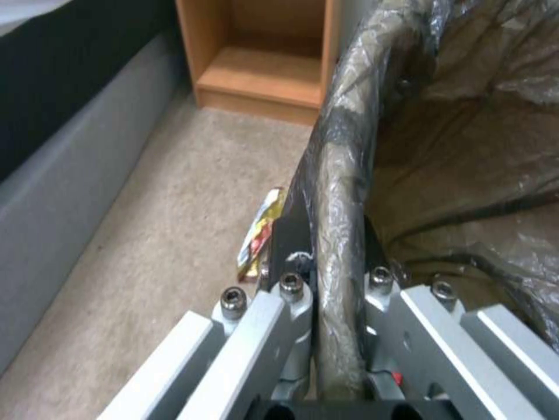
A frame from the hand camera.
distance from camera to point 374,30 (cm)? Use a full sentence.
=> The z-distance from the camera to point 374,30 is 13.4 cm.
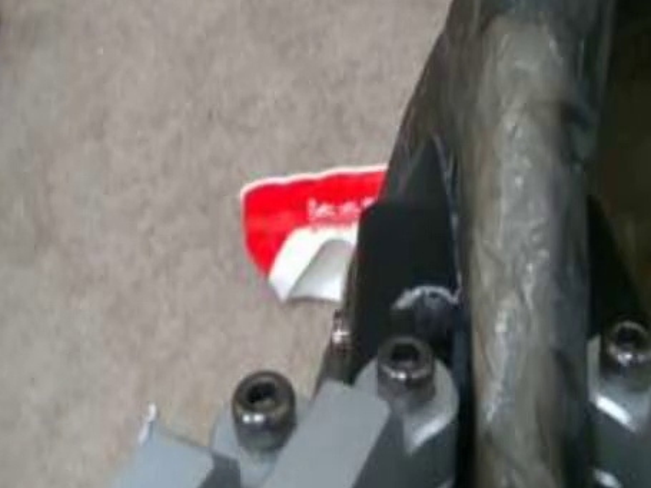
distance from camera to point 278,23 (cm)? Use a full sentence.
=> The z-distance from the camera to point 278,23 is 69.3 cm.
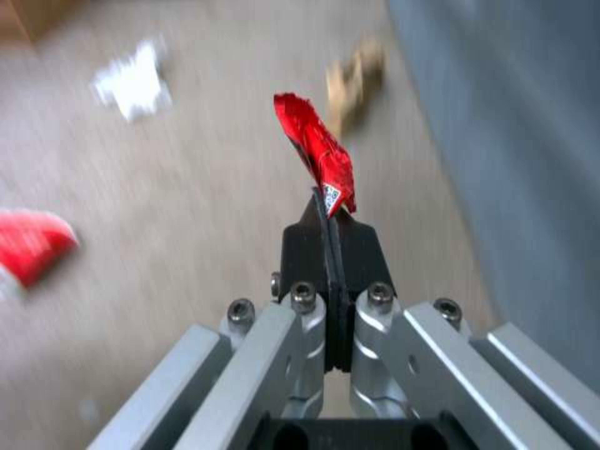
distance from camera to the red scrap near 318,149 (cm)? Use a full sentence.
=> The z-distance from the camera to the red scrap near 318,149 is 14.1 cm.
